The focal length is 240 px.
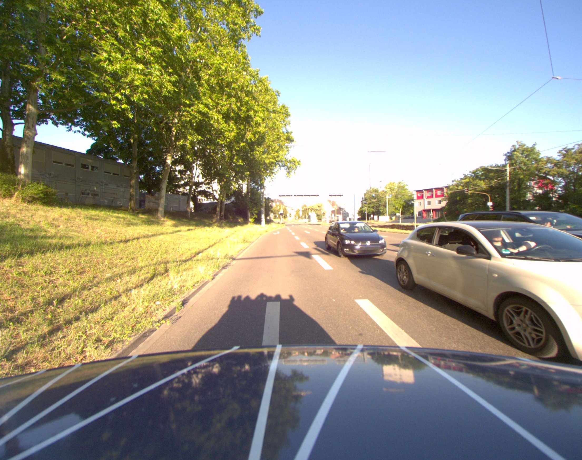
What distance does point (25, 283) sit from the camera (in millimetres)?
4519

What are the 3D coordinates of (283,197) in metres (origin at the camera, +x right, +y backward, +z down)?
(-1.46, -42.10, -5.71)

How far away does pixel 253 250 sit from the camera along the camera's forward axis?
1329 centimetres

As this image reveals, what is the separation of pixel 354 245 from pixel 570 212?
46011 millimetres

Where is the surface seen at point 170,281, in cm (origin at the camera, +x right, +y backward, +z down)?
(-324, -625, 136)

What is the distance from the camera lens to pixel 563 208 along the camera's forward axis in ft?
120

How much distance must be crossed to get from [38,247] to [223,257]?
581cm

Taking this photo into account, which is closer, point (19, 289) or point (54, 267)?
point (19, 289)

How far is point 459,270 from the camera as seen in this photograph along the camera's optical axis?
11.9 feet

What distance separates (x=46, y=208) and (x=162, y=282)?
10.1 meters

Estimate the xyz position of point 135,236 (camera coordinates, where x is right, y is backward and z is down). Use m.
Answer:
(-7.68, -11.36, 0.30)

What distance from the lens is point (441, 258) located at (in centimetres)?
411

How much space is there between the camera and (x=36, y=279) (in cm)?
475

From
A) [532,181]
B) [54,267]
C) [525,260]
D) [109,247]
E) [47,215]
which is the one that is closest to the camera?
[525,260]

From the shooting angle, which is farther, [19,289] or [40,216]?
[40,216]

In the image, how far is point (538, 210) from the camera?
42.8 metres

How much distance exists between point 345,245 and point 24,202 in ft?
46.4

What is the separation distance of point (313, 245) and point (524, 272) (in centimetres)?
1221

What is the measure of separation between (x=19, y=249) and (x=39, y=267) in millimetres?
1218

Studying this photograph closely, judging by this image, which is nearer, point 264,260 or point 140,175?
point 264,260

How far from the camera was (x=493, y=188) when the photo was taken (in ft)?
168

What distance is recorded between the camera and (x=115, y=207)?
85.8ft

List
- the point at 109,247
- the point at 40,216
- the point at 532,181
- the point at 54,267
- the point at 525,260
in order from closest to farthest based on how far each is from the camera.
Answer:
the point at 525,260, the point at 54,267, the point at 109,247, the point at 40,216, the point at 532,181
